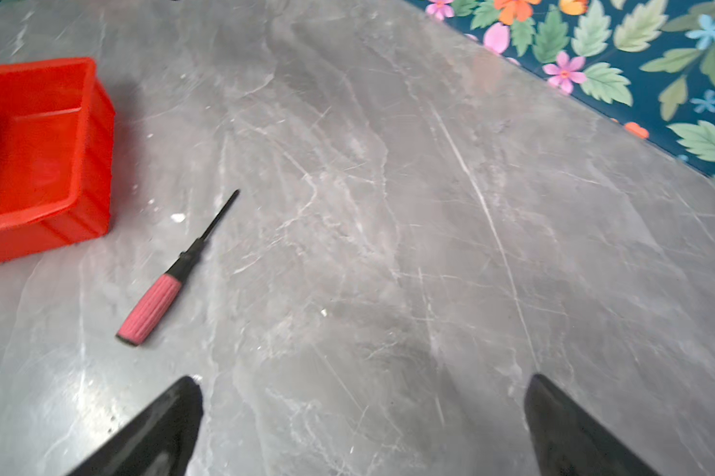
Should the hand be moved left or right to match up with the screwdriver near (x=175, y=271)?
Should be left.

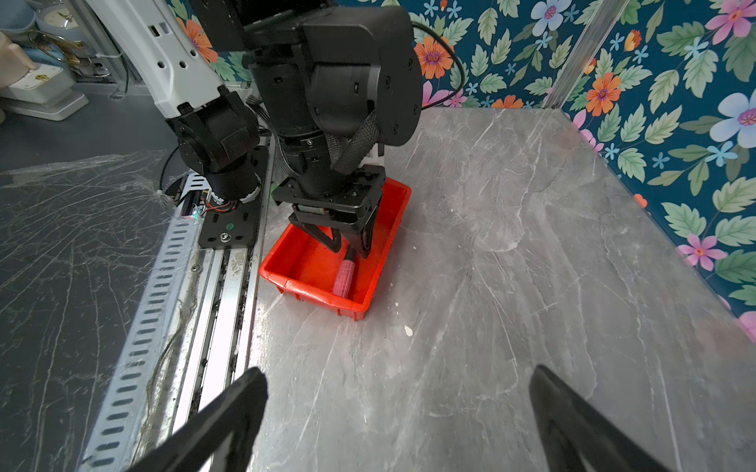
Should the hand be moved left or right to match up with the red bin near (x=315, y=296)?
Should be left.

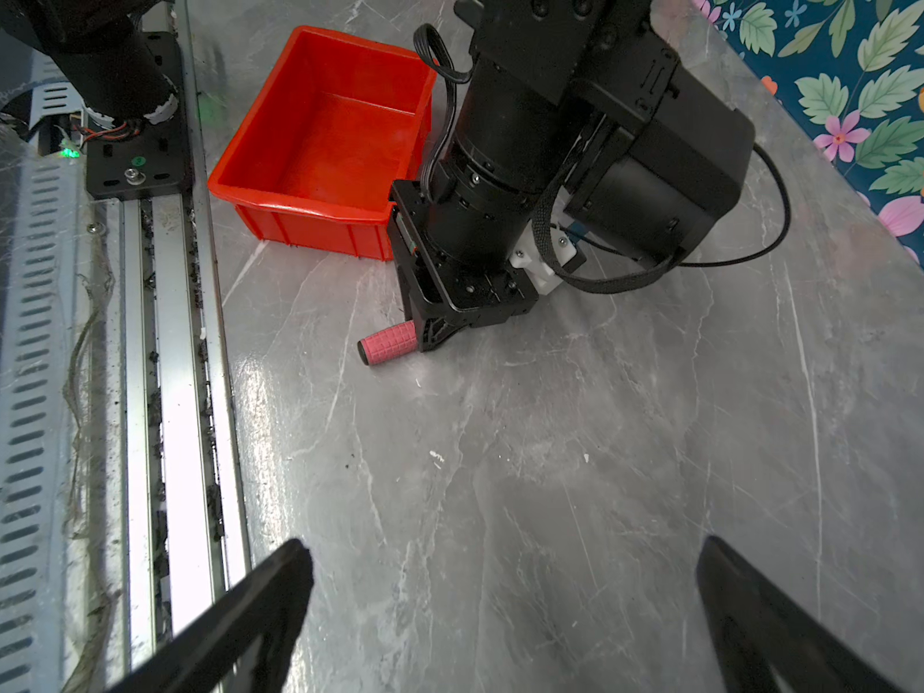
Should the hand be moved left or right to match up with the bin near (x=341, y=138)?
Should be left.

